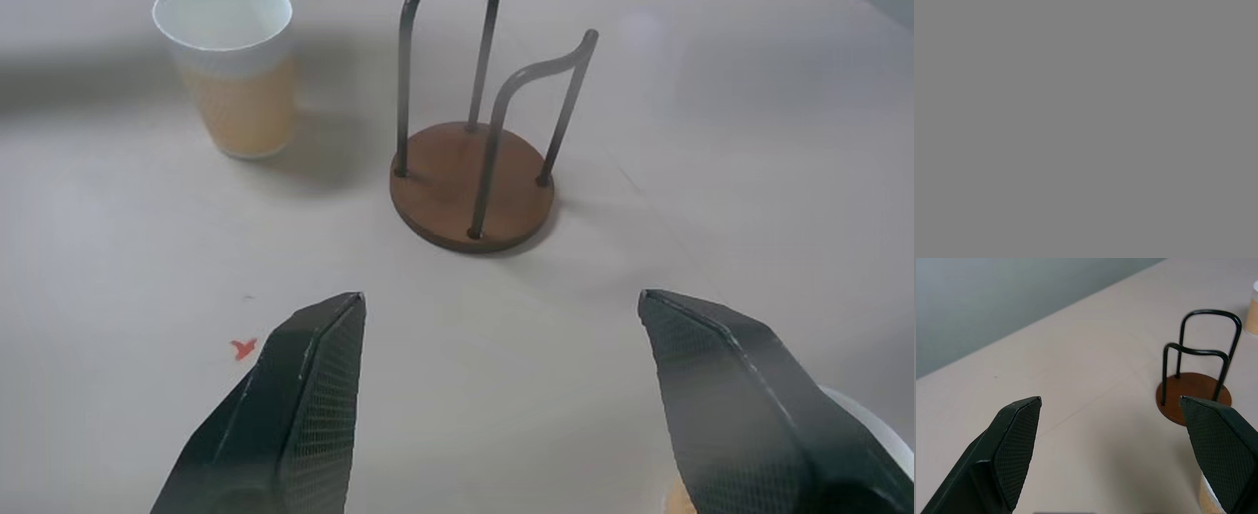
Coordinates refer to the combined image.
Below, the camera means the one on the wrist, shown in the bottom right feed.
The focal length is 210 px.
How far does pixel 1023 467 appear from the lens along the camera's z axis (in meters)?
0.079

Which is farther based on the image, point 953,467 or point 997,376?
point 997,376

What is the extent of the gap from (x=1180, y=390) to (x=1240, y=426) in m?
0.270

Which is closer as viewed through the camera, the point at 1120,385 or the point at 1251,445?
the point at 1251,445

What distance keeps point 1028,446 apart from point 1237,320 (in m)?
0.270

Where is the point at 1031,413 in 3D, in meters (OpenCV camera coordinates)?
(-0.024, 0.011, 0.090)

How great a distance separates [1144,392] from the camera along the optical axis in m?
0.345

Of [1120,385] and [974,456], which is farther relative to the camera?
[1120,385]

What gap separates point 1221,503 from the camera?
7.2cm

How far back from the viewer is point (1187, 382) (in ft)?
1.086

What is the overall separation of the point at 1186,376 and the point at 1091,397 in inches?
6.28

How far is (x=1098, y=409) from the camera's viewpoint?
0.344m

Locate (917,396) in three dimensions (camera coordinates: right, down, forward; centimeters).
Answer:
(-41.3, 2.5, 50.8)

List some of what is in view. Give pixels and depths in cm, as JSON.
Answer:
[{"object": "holder", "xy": [1192, 382], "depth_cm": 32.7}]

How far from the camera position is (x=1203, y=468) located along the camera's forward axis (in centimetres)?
8.3

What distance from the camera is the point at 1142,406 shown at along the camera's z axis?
12.93 inches

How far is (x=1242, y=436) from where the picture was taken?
64mm

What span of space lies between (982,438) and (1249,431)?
0.085 metres
